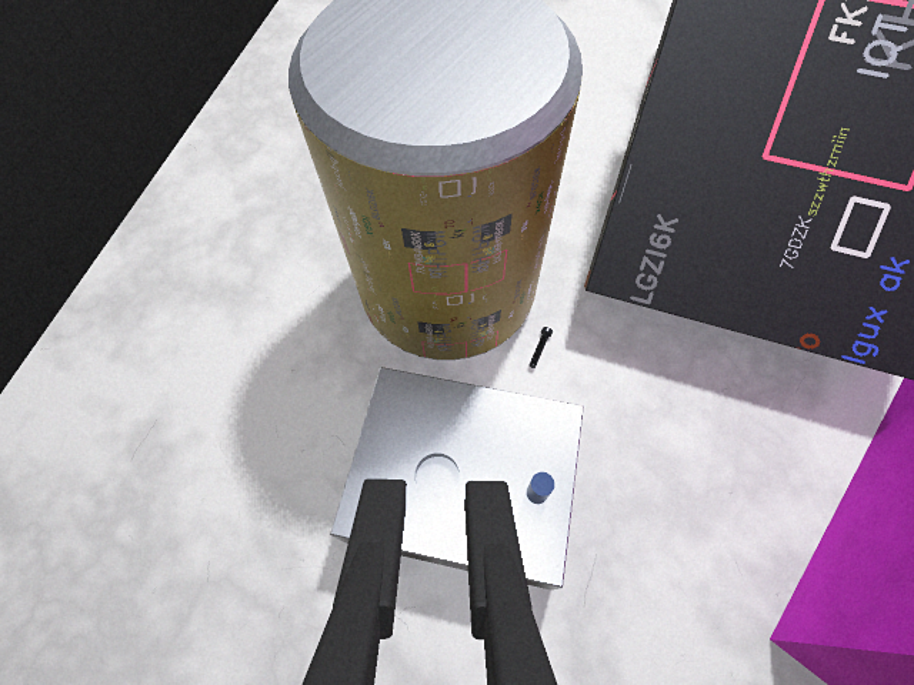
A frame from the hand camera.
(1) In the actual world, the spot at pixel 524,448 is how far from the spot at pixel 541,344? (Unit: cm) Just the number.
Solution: 5.3
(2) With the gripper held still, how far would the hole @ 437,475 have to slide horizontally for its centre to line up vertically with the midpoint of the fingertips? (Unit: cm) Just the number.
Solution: 1.6
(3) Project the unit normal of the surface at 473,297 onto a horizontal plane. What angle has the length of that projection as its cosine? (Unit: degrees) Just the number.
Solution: 0
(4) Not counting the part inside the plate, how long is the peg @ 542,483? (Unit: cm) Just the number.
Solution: 1.4
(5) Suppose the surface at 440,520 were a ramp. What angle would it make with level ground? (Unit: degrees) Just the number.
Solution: 0
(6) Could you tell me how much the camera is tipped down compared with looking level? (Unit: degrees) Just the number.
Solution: 64
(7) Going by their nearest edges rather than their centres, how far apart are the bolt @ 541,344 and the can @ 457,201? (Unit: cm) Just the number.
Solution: 0.8
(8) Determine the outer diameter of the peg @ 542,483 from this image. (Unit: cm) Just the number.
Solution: 0.7
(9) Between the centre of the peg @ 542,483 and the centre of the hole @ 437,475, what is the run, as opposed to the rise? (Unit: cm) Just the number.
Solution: 3.2
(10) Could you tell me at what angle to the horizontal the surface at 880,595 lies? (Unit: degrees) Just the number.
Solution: 90
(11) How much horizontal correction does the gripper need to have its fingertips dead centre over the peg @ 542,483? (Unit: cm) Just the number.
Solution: 3.1
